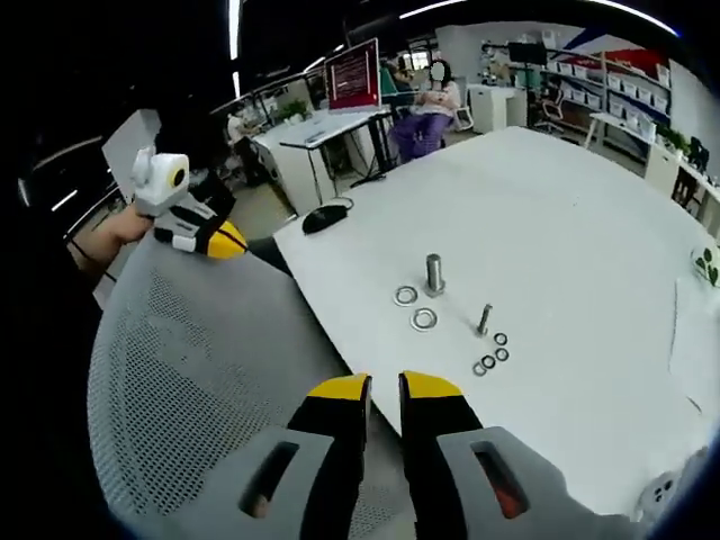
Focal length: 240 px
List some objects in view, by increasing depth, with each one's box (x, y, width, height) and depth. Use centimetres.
small metal bolt: [425, 253, 21, 45]; 32.2 cm
black computer mouse: [303, 205, 46, 29]; 52.5 cm
computer monitor: [324, 38, 57, 76]; 60.3 cm
white desk: [252, 110, 123, 105]; 194.5 cm
white desk: [466, 83, 62, 50]; 248.7 cm
green potted plant: [278, 99, 30, 21]; 310.9 cm

